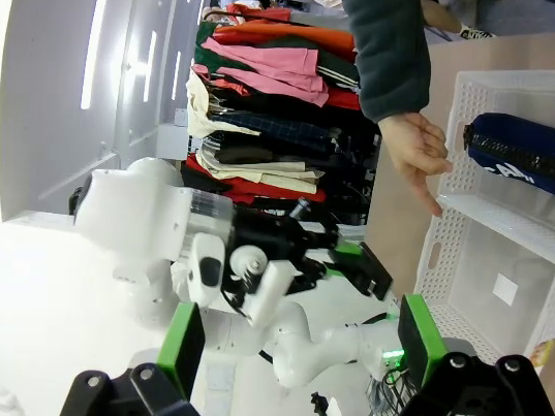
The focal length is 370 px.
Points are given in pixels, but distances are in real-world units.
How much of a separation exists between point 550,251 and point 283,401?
2393 millimetres

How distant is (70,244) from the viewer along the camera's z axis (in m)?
1.853

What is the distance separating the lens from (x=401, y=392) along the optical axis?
92.9 centimetres

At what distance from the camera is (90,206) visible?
14.10 inches

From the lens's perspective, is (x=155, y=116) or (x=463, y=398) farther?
(x=155, y=116)

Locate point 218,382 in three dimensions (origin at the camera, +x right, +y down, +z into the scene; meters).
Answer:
(-0.398, 1.154, 2.278)

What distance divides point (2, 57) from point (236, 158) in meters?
1.589

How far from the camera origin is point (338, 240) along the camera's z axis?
47.3 centimetres

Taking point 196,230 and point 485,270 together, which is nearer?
point 196,230

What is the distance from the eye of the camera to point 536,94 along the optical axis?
438 millimetres

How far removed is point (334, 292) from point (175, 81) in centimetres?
515.4

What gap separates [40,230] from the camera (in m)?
1.830

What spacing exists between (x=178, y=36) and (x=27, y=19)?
14.403 feet

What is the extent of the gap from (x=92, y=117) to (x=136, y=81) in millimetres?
1377

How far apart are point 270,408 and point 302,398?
0.763 feet

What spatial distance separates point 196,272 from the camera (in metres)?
0.384

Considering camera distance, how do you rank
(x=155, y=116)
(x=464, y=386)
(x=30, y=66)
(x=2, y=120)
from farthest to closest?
1. (x=155, y=116)
2. (x=30, y=66)
3. (x=2, y=120)
4. (x=464, y=386)

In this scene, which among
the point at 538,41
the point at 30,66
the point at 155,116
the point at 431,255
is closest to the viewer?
the point at 538,41

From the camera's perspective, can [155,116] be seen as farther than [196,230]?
Yes

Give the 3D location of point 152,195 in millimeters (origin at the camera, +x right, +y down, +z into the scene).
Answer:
(-131, -13, 376)

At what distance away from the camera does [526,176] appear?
388 millimetres

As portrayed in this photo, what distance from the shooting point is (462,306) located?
59.4 centimetres

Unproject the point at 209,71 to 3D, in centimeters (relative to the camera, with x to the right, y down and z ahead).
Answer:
(-36.7, -72.0, 187.7)
